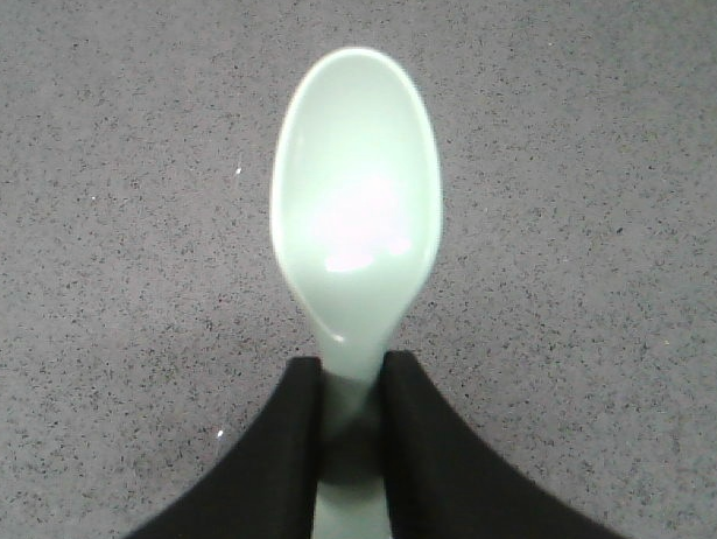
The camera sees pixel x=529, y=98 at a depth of 501mm.
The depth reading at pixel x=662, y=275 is 445mm.
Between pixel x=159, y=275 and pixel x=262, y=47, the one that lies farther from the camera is pixel x=262, y=47.
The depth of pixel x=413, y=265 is 128mm.
